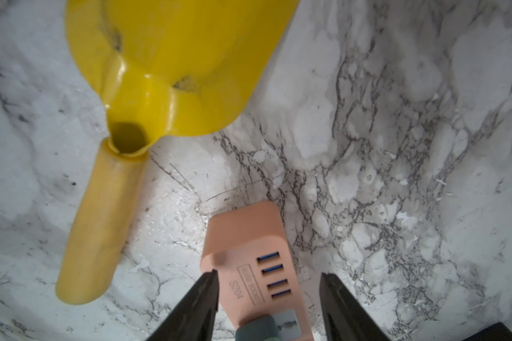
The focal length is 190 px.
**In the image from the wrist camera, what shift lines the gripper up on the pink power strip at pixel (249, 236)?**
Centering the claw on the pink power strip at pixel (249, 236) means moving it 10 mm left and 14 mm up.

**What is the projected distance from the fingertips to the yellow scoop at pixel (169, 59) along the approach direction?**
The along-axis distance from the fingertips to the yellow scoop at pixel (169, 59) works out to 12 mm.

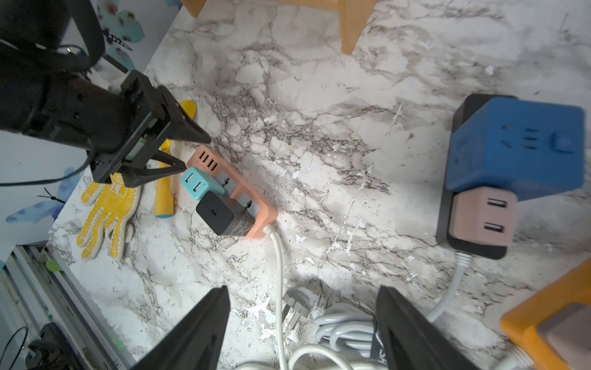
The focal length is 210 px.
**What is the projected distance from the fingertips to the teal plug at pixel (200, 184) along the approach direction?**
The along-axis distance from the fingertips to the teal plug at pixel (200, 184) works out to 154 mm.

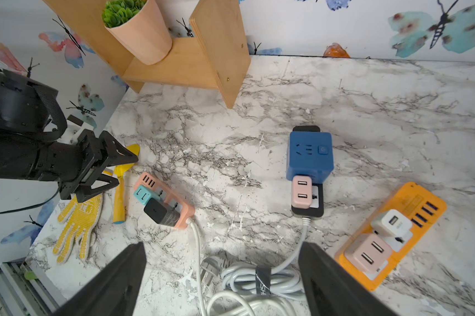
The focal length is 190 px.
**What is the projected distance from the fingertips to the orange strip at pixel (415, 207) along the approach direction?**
The along-axis distance from the fingertips to the orange strip at pixel (415, 207) works out to 142 mm.

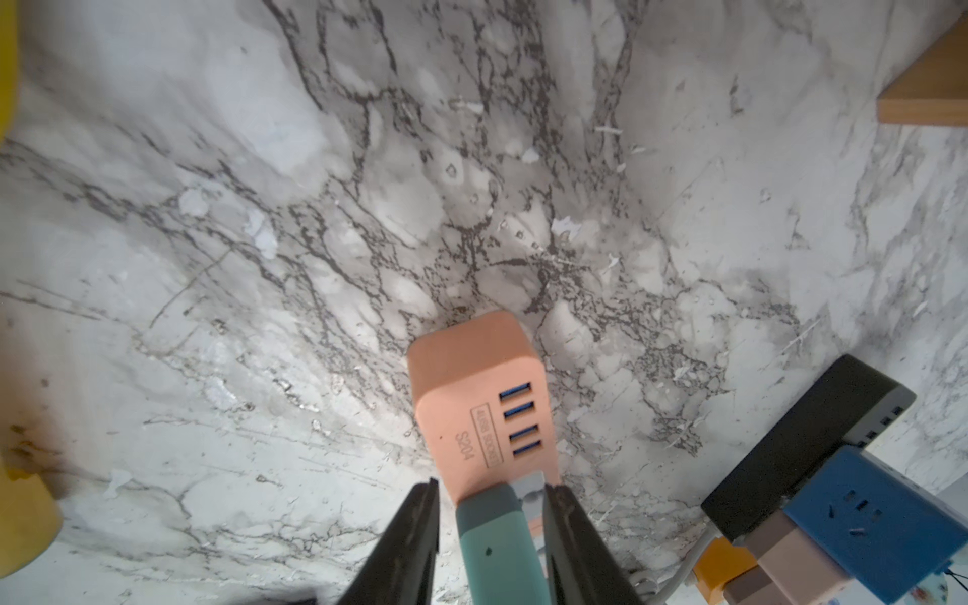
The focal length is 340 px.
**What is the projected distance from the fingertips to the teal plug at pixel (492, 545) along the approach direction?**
The along-axis distance from the fingertips to the teal plug at pixel (492, 545) works out to 14 mm.

